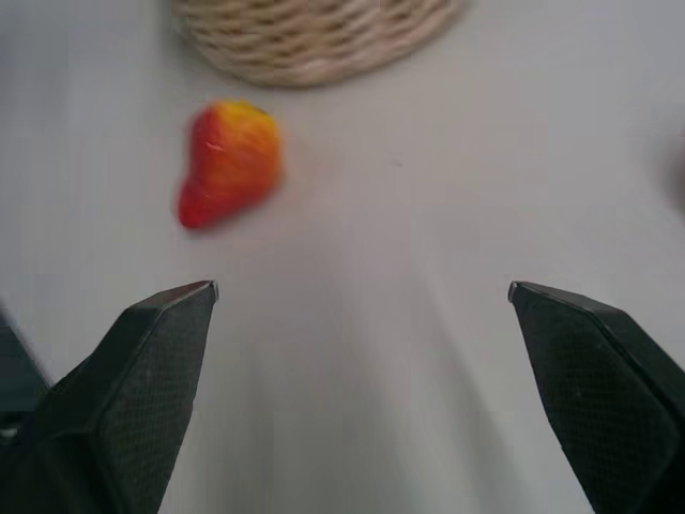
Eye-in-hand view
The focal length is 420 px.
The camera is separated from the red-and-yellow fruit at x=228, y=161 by 196 mm.
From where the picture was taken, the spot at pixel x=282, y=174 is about 228 mm away.
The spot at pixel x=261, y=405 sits 175 mm from the camera.
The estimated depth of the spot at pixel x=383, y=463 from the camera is 157 mm.
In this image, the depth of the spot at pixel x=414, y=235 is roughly 196 mm.
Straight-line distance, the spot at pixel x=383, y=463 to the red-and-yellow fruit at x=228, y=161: 144 mm.
